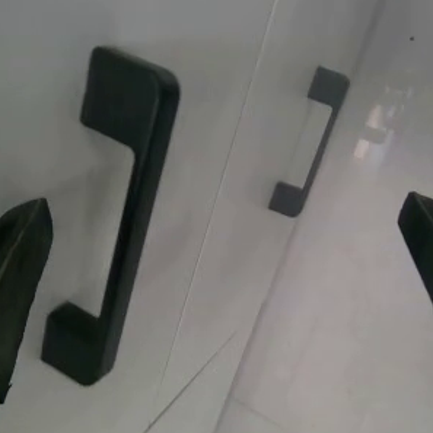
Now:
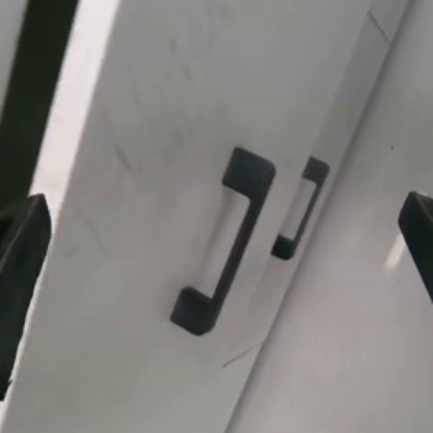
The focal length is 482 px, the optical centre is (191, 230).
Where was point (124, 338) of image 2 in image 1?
out of view
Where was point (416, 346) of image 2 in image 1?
out of view
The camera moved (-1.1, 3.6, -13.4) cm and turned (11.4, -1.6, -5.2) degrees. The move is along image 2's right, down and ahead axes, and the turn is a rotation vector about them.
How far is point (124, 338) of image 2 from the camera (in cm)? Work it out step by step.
In image 1: out of view, so can't triangulate
Depth by eye ≈ 24.5 cm
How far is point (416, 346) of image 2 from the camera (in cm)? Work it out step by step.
In image 1: out of view, so can't triangulate
Depth by eye ≈ 54.0 cm
